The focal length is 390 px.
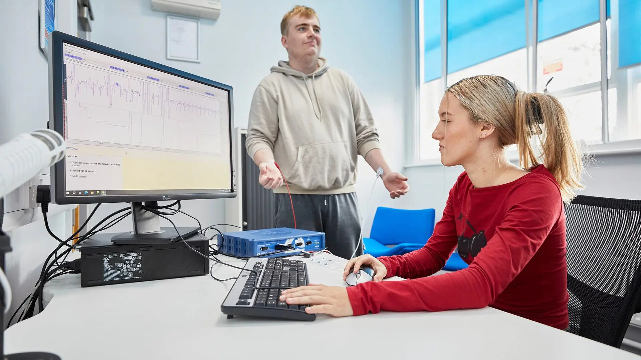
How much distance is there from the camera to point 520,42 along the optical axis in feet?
9.67

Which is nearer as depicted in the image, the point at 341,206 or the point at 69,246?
the point at 69,246

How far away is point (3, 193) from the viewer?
284 millimetres

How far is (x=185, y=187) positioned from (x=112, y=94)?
0.29 meters

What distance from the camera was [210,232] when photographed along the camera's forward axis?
246 centimetres

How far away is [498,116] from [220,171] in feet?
2.59

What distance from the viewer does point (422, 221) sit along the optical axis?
3080mm

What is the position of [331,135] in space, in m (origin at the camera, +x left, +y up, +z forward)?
(-0.05, 0.20, 1.73)

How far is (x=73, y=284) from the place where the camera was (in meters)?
0.87

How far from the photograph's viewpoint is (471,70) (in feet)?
11.1

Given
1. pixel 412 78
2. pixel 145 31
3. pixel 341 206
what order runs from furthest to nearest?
pixel 412 78
pixel 145 31
pixel 341 206

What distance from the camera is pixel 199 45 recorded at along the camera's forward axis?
315 cm

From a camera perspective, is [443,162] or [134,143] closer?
[134,143]

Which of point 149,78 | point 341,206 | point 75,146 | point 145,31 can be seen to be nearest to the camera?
point 75,146

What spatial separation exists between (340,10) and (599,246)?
323 centimetres

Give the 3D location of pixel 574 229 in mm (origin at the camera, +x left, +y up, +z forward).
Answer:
(-680, -132, 1058)

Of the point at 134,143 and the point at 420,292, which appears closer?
the point at 420,292

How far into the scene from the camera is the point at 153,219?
1.03m

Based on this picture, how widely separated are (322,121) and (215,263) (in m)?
0.86

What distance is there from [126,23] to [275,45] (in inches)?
45.5

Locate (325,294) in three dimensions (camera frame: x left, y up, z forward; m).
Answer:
(-0.01, -0.20, 0.67)

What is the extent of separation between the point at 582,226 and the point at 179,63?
2931 millimetres

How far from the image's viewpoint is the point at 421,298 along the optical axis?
69 cm
